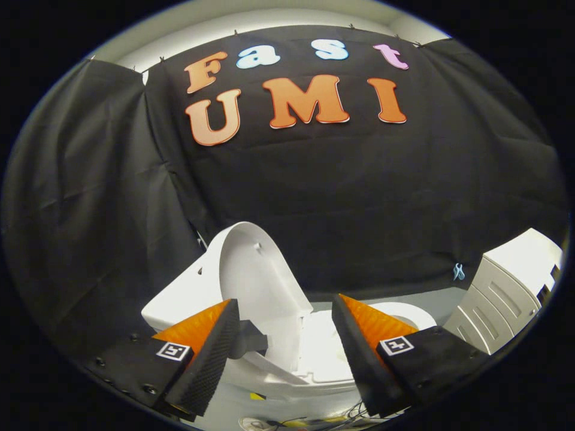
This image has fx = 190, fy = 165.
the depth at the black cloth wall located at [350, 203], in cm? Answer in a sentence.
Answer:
Its depth is about 98.1 centimeters.
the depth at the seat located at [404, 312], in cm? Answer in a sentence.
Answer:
Its depth is about 53.9 centimeters.
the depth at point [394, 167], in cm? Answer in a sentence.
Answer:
Its depth is about 86.9 centimeters.
